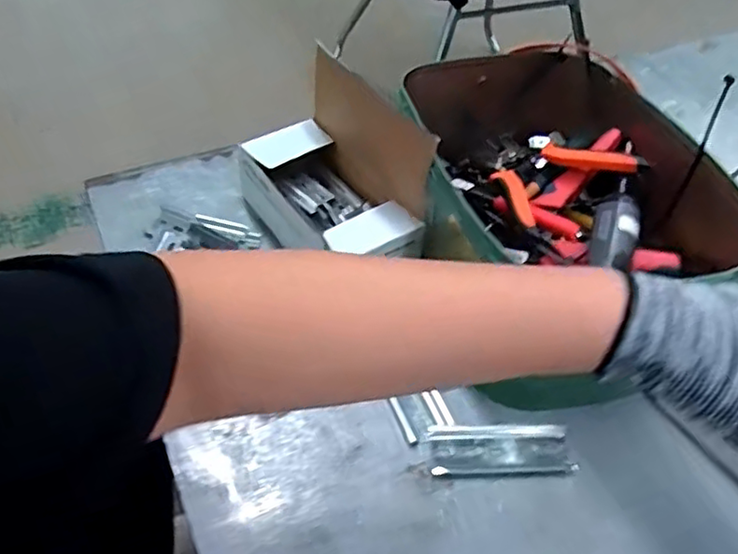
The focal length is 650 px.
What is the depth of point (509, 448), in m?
0.464
